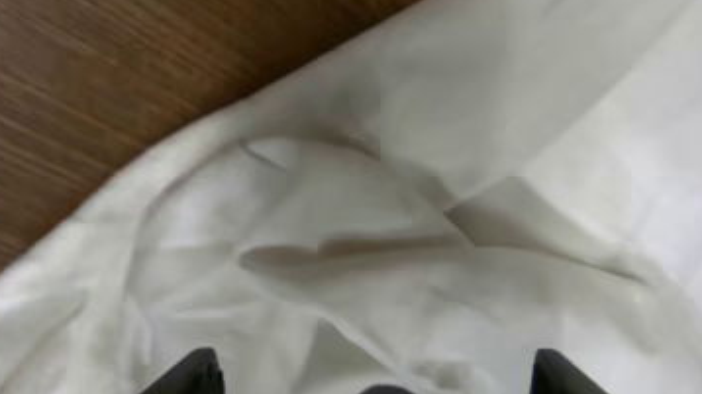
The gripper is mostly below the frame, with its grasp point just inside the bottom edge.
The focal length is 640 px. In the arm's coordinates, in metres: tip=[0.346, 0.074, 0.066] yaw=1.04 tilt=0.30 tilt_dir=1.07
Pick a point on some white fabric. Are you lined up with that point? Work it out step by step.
White fabric: pixel (426, 185)
Going straight down, the gripper lands at: (301, 192)
Error right in the image ≈ 0.032 m
Error up in the image ≈ -0.005 m
Image right, in the arm's axes = (cos(yaw), sin(yaw)) = (cos(1.04), sin(1.04)) = (0.506, 0.862)
Image up, in the arm's axes = (-sin(yaw), cos(yaw)) = (-0.862, 0.506)
Move = error right × image right + error up × image up = 0.032 × (0.506, 0.862) + (-0.005) × (-0.862, 0.506) = (0.021, 0.025) m
New position = tip + move = (0.346, 0.074) + (0.021, 0.025) = (0.367, 0.099) m
Distance to move = √(0.021² + 0.025²) = 0.033 m
Lined up (within 0.02 m)? 0.033 ≥ 0.02, so no
